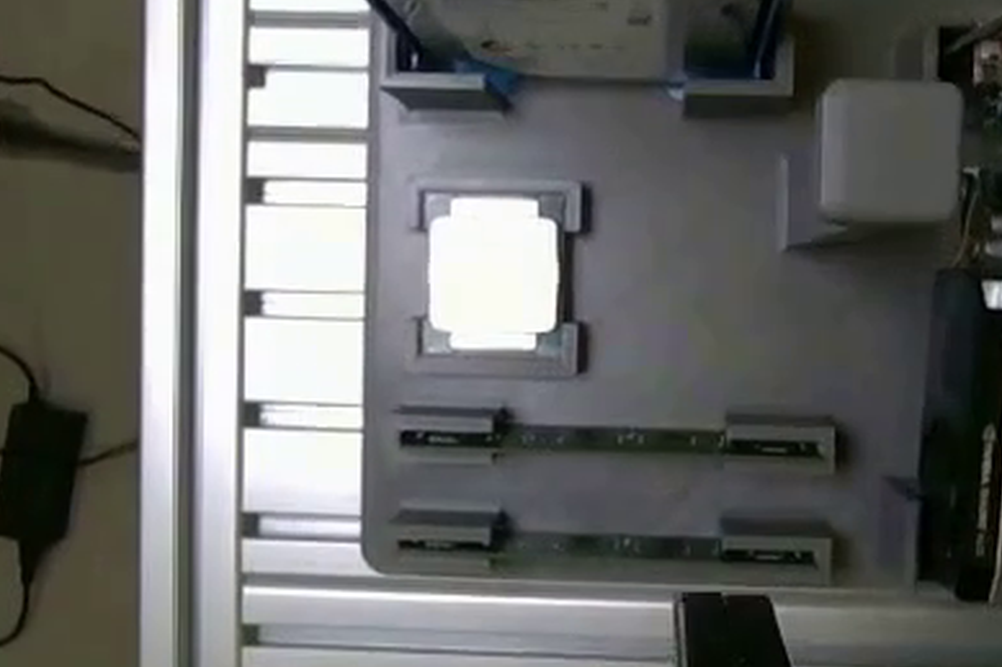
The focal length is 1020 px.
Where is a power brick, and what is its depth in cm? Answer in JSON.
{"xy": [37, 469], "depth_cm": 124.9}
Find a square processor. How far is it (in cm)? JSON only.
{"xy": [495, 274], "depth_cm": 33.2}
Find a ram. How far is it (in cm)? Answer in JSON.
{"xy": [606, 439], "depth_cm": 34.5}
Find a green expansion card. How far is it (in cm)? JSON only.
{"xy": [982, 354], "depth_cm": 27.0}
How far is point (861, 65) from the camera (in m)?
0.34
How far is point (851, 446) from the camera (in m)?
0.34
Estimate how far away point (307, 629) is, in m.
0.37
